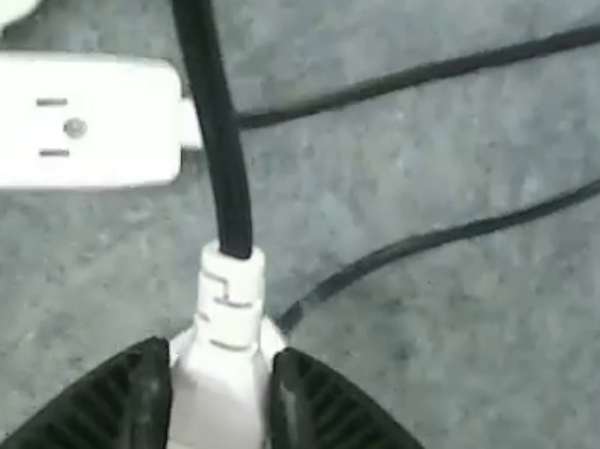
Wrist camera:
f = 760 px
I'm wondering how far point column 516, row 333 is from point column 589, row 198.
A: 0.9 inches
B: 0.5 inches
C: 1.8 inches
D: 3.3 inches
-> C
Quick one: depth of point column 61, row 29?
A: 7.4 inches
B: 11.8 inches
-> A
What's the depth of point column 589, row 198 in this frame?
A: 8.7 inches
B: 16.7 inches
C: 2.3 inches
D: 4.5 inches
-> A
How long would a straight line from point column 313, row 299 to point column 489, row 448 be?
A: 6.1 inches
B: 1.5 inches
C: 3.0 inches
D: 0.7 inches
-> C
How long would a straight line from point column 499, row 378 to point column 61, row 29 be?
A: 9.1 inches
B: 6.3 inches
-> B
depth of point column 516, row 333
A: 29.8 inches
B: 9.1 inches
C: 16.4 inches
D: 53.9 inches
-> B
